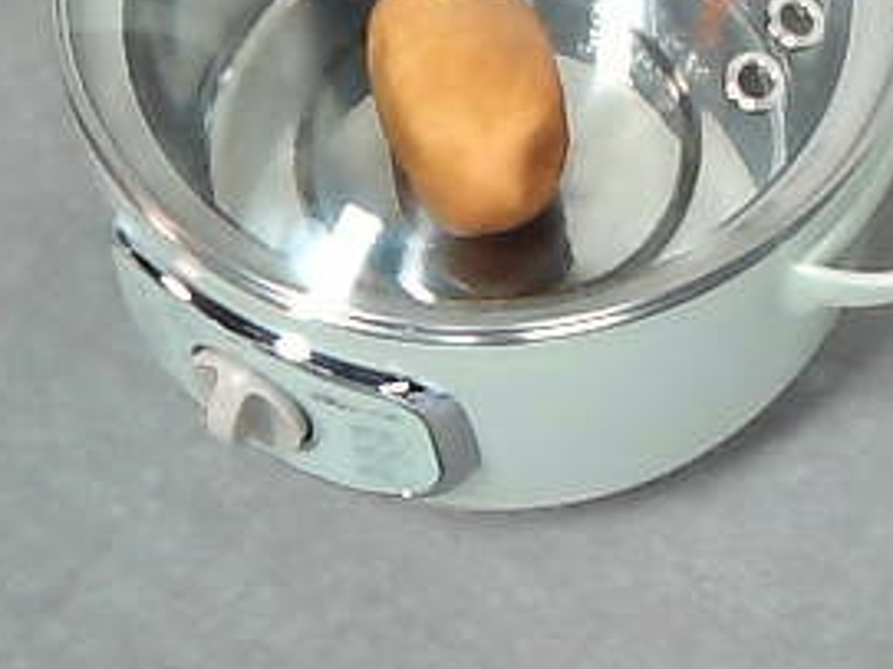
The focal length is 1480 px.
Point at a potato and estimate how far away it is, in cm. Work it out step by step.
Pixel: (466, 103)
Edge pixels: (381, 119), (561, 79)
Apparent size = √((561 - 381)² + (119 - 79)²) = 184 px
Actual size ≈ 5.5 cm
Distance = focal length × actual size / apparent size = 1480 × 5.5 / 184 = 44.2 cm
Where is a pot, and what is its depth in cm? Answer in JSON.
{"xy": [515, 400], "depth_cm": 39.8}
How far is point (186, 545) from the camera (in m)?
0.496
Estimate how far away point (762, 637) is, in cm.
47.8
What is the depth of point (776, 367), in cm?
44.3
